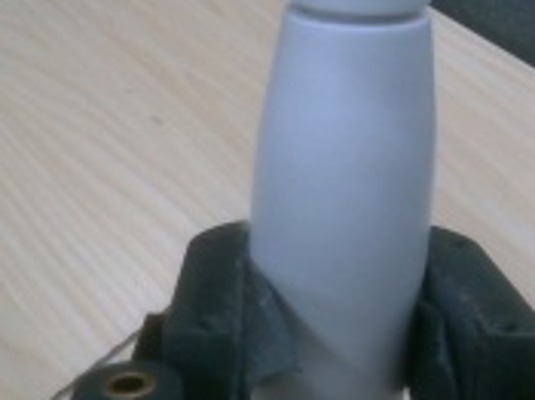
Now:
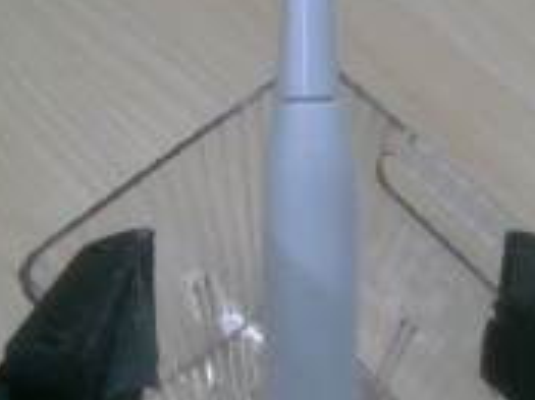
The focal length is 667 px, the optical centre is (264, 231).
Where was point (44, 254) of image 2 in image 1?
out of view
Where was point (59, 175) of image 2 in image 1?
[63, 308]
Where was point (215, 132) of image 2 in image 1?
hidden
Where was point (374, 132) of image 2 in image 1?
hidden
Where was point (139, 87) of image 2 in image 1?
[138, 222]
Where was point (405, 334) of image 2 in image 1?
out of view
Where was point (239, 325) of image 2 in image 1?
out of view
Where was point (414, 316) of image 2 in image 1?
out of view
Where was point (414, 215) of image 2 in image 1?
hidden
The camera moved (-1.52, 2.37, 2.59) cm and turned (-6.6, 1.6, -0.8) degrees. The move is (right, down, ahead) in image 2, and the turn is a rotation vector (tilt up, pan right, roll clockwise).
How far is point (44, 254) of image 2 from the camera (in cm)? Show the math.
In image 1: out of view, so can't triangulate
Depth ≈ 14.9 cm
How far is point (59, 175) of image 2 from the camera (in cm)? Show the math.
In image 1: (63, 308)
Lens distortion: small
Corrected for the turn = (63, 308) rotated by (6.6, -1.6, 0.8) degrees = (43, 228)
Disparity in y = 228 - 175 = 53 px
Pixels from centre = 228 - 231 = -3 px
Depth = (focal length * move down - pixels from centre * move ahead) / disparity = (667 * 2.37 - (-3) * 2.59) / 53 = (1580.79 - (-7.77)) / 53 = 1588.56 / 53 = 30.0 cm
